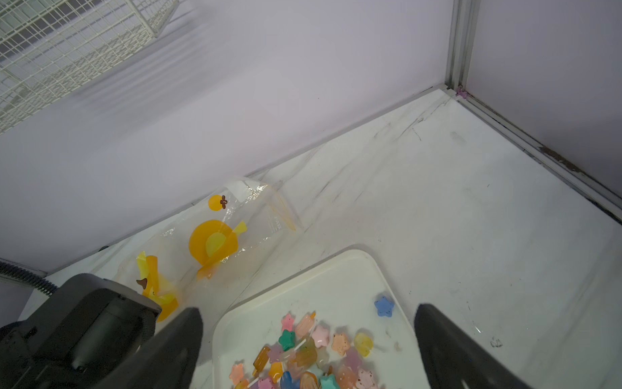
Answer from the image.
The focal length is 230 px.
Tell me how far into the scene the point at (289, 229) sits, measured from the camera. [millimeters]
423 mm
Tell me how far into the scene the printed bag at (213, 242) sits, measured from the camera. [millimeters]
407 mm
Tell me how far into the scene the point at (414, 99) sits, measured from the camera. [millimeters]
515 mm
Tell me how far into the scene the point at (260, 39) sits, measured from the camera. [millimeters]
381 mm
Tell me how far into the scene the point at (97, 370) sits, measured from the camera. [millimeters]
160 mm
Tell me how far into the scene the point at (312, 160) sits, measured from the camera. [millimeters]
504 mm
